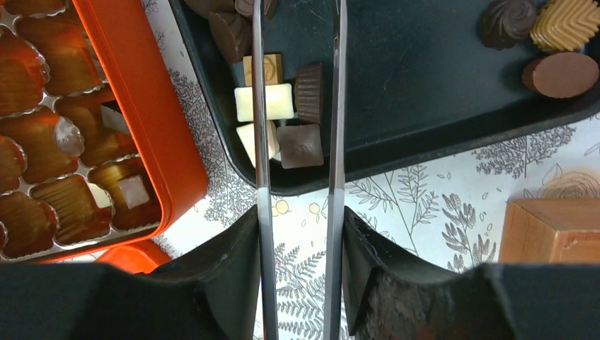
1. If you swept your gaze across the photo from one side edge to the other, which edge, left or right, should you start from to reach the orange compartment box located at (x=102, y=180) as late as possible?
right
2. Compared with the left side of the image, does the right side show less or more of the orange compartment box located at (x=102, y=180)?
less
